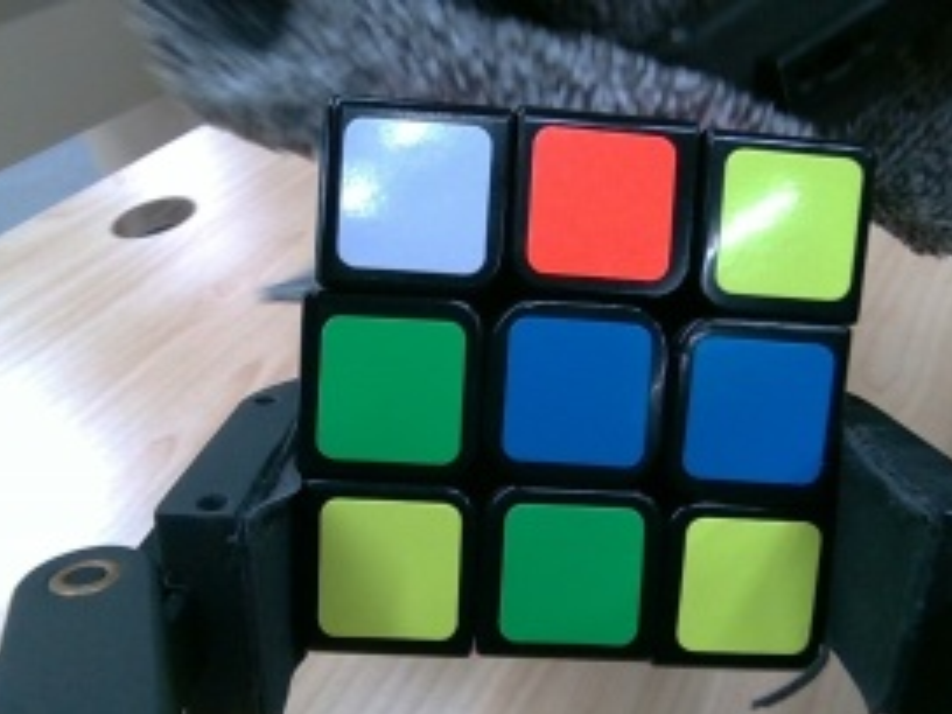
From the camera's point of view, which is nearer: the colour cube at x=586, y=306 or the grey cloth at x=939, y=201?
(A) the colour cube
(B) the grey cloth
A
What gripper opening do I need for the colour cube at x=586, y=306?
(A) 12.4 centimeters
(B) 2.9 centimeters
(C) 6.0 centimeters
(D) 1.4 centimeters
C
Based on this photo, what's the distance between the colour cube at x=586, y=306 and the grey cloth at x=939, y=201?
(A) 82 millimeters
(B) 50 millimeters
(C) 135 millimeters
A
